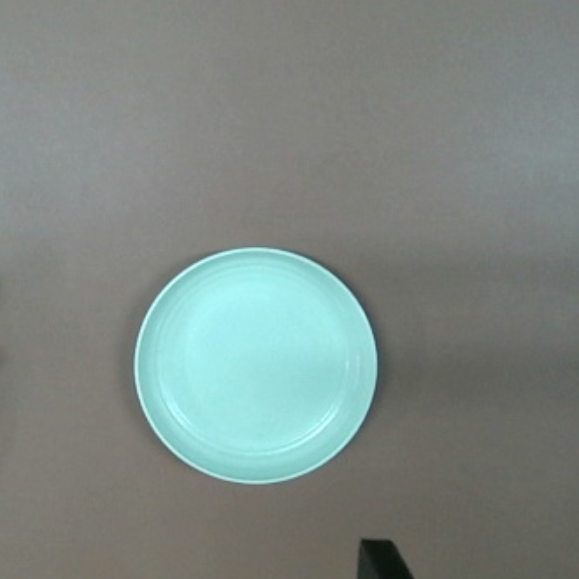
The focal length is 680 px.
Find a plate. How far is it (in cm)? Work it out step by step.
Position in the image: (257, 346)
Edges: (135, 365), (376, 365)
Span in the image = 376 - 135 = 241 px
Real span ≈ 19.8 cm
Distance from the camera = focal length * real span / span in the image = 680 * 19.8 / 241 = 55.9 cm
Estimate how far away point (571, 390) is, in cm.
57.4
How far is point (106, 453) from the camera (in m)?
0.602
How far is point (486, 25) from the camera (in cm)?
52.9
